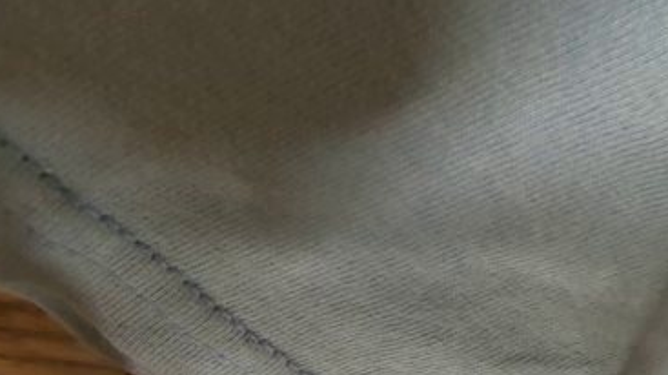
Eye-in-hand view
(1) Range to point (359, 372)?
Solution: 8.8 cm
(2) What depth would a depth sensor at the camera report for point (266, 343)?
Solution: 8.6 cm
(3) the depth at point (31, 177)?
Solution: 7.3 cm
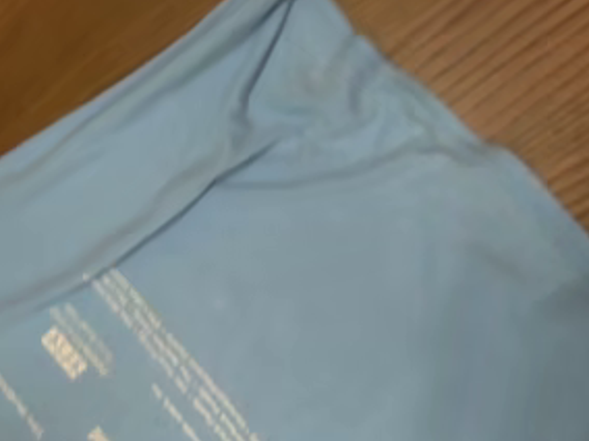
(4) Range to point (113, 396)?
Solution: 47.8 cm
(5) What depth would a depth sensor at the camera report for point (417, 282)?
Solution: 42.6 cm
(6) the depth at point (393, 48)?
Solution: 43.9 cm
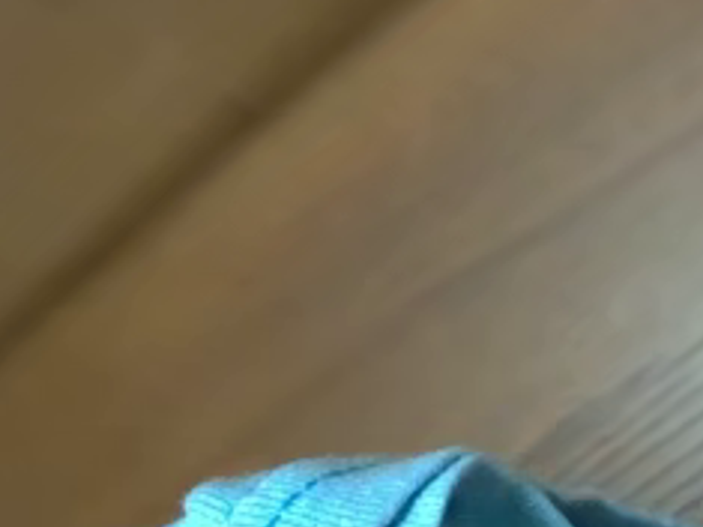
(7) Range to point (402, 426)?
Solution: 51.9 cm
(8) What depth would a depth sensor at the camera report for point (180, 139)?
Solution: 57.6 cm
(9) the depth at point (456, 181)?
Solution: 53.1 cm
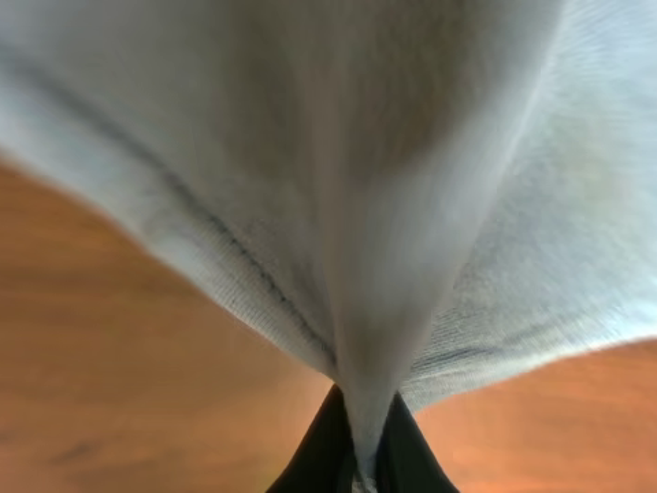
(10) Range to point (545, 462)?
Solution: 16.6 cm
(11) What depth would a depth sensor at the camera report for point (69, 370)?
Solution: 14.5 cm
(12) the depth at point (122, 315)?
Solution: 12.8 cm
